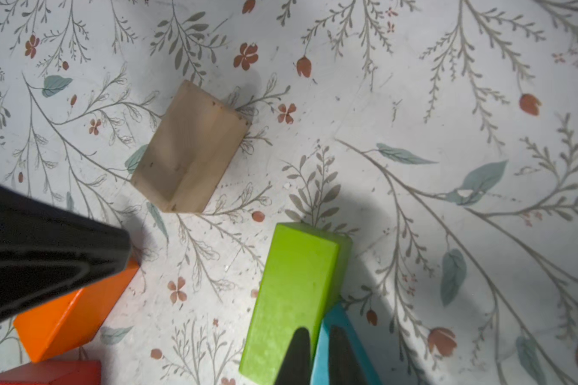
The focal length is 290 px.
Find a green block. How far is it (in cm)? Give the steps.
Position in the image: (306, 263)
Edge pixels: (257, 298), (323, 316)
Apparent size = √((323 - 257)² + (316 - 298)²) = 68 px
True size ≈ 2.9 cm
Depth = focal length · true size / apparent size = 290 · 2.9 / 68 = 12.4 cm
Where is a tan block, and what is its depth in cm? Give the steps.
Position in the image: (201, 130)
Edge pixels: (158, 208), (218, 100)
Apparent size = √((218 - 158)² + (208 - 100)²) = 124 px
True size ≈ 5.8 cm
Depth = focal length · true size / apparent size = 290 · 5.8 / 124 = 13.6 cm
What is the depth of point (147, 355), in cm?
16.8
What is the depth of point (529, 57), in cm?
13.1
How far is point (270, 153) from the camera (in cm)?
16.2
